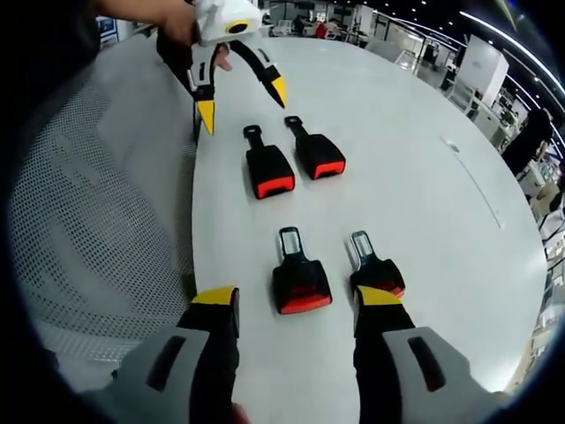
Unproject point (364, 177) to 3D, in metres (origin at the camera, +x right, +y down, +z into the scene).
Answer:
(0.114, -0.051, 0.263)

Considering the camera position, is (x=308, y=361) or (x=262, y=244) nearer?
(x=308, y=361)

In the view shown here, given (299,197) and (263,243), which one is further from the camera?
(299,197)

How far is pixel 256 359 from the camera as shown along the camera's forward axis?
0.448ft

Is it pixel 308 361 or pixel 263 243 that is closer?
pixel 308 361

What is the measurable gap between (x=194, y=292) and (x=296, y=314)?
4.43 inches

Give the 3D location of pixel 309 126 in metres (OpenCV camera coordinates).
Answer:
(0.039, -0.158, 0.322)

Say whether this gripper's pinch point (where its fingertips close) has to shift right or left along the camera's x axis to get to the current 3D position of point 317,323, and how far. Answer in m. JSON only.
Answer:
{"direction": "right", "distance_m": 0.025}

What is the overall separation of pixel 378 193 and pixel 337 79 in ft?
1.539

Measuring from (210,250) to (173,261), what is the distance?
50mm

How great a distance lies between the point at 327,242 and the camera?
0.678 feet

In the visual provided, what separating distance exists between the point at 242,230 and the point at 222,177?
0.288ft

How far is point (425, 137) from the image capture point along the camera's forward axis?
0.367 m

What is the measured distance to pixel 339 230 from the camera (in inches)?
8.49

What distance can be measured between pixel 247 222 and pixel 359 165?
0.631 ft

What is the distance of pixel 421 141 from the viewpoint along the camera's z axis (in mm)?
352

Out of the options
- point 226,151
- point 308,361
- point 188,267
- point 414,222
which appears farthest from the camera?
point 226,151

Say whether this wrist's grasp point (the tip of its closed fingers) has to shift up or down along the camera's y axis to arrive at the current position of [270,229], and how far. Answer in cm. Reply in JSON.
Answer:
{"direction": "up", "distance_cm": 4.2}

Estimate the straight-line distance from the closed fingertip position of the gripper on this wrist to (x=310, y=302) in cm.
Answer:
3.8

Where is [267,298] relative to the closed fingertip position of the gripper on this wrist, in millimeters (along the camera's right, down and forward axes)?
(-24, 24, 46)

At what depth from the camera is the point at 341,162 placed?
0.776 ft

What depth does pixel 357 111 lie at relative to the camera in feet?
1.228

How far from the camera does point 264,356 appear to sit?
0.139 metres

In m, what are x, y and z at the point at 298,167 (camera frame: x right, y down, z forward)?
(0.015, -0.064, 0.263)

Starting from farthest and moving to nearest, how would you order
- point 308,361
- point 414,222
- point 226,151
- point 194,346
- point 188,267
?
point 226,151 > point 414,222 > point 188,267 > point 308,361 > point 194,346

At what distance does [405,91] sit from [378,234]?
71.1 cm

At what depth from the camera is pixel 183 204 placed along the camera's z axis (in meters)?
0.230
